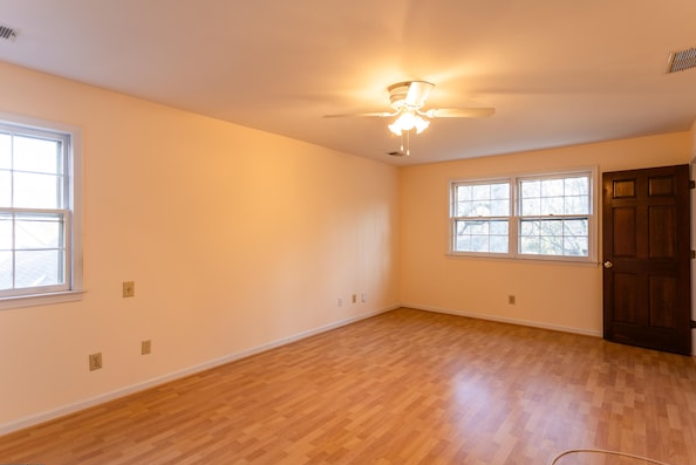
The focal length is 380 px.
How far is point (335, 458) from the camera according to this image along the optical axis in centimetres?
220

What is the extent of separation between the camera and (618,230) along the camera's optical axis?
4479 mm

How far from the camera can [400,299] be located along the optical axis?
6.49 metres

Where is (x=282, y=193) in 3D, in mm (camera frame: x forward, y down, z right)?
(4419, -449, -760)

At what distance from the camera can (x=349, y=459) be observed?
7.18ft

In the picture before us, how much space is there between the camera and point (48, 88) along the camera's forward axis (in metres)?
2.66

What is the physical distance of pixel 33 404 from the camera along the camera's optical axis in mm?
2552

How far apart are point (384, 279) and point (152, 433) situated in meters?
4.17

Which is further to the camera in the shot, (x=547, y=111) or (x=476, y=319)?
(x=476, y=319)

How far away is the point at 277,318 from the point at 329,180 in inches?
75.8

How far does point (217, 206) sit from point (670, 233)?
4.82 meters

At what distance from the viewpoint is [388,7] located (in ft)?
6.15

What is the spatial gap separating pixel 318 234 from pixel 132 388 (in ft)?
8.54

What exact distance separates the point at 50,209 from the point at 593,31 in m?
3.64

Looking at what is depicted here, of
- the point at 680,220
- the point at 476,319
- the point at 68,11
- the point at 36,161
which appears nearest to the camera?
the point at 68,11

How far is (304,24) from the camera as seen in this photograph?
6.64ft

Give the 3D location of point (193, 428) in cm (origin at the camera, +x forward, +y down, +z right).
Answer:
(252, 132, -104)

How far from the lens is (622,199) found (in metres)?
4.44

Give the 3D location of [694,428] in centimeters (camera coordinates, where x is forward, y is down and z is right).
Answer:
(254, 132, 234)

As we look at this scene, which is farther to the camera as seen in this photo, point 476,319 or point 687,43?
point 476,319

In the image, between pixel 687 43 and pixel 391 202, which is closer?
pixel 687 43

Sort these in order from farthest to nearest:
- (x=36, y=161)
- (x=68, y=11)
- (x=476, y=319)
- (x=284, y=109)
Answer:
(x=476, y=319), (x=284, y=109), (x=36, y=161), (x=68, y=11)

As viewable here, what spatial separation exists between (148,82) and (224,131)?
1.00 m
